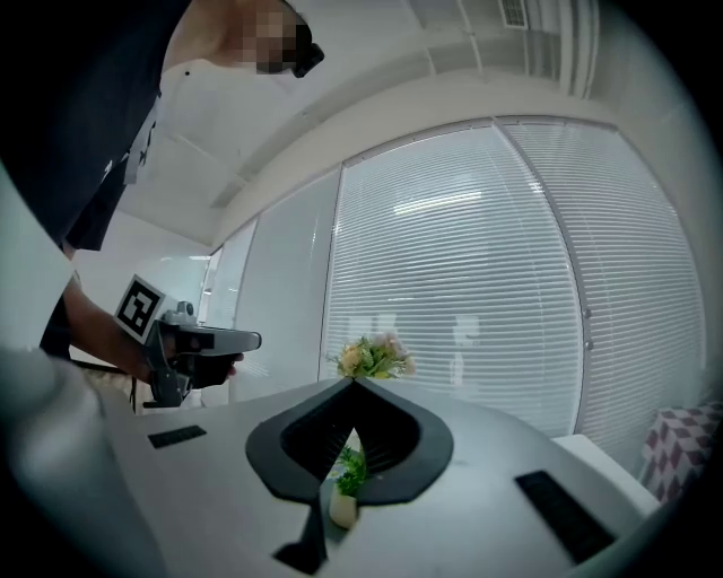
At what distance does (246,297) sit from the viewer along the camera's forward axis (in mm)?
1258

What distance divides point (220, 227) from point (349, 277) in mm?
3132

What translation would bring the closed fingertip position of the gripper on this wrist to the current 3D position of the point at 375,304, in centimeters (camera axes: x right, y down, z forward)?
(7.5, 0.0, 59.0)

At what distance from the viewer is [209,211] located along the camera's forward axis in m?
2.262

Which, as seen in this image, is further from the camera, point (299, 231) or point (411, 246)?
point (299, 231)

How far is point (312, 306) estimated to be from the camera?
2.837 feet

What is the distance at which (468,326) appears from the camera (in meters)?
0.508

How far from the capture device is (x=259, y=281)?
3.963 ft

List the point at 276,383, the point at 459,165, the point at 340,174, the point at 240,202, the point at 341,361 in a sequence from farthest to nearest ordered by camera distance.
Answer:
the point at 240,202
the point at 340,174
the point at 276,383
the point at 459,165
the point at 341,361

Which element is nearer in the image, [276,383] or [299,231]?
[276,383]

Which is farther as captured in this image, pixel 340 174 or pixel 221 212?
pixel 221 212

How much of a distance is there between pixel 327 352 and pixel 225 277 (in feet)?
5.683

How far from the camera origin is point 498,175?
537 mm

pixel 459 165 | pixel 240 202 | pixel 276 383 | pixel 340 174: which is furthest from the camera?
pixel 240 202

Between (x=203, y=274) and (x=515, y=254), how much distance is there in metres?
3.689

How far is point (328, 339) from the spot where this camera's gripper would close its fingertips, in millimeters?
696

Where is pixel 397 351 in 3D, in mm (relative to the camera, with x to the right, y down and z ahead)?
(112, 179, 483)

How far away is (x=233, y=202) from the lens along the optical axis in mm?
2477

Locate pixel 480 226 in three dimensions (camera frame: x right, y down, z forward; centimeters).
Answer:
(46.7, -25.1, 55.0)

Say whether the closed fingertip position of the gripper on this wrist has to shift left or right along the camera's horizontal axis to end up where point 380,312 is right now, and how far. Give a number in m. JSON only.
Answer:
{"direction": "right", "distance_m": 0.091}

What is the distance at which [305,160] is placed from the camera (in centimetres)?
138.8

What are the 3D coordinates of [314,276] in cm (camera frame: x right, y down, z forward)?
(-24.3, -8.5, 90.9)

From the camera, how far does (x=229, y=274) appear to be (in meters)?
1.596

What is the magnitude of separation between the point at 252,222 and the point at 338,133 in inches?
50.21

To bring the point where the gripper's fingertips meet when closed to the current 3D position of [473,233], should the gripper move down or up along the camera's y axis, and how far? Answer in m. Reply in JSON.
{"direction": "up", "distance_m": 0.276}

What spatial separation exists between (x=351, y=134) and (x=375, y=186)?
79.6 cm

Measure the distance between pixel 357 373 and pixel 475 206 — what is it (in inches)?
29.94
